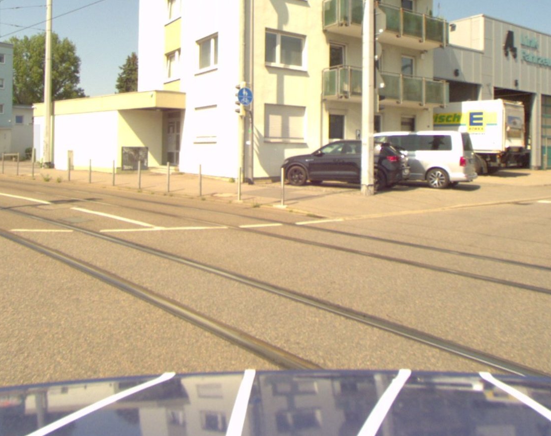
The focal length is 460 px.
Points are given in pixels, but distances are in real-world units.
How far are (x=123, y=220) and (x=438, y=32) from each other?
16678 millimetres

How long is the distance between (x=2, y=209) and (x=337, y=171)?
30.7 ft

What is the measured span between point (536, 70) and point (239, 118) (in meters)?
21.6

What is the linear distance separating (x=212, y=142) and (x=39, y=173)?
9.69 m

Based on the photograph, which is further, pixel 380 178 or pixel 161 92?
pixel 161 92

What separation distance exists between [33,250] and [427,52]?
64.1ft

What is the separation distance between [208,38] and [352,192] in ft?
26.6

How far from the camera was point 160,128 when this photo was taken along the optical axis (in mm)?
20828

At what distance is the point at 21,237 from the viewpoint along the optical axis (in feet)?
25.4

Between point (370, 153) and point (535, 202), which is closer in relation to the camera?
point (370, 153)

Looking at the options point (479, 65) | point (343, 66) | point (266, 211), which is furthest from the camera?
point (479, 65)

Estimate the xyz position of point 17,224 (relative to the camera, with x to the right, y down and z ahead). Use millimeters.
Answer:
(-5105, 112, 8922)

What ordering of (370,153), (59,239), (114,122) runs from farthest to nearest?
(114,122)
(370,153)
(59,239)

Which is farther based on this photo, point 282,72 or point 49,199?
point 282,72

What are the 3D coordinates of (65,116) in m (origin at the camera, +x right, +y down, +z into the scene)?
(-10.71, -5.14, 22.28)

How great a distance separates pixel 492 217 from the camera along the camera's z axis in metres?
11.7

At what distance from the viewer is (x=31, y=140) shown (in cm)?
2477

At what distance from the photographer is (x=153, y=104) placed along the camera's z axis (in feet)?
59.1

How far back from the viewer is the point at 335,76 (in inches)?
665

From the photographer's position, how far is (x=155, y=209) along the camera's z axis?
11.4m

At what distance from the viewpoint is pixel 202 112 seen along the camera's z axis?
701 inches

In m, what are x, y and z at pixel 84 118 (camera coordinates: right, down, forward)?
(-9.26, -4.82, 21.23)

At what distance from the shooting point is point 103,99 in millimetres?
20027
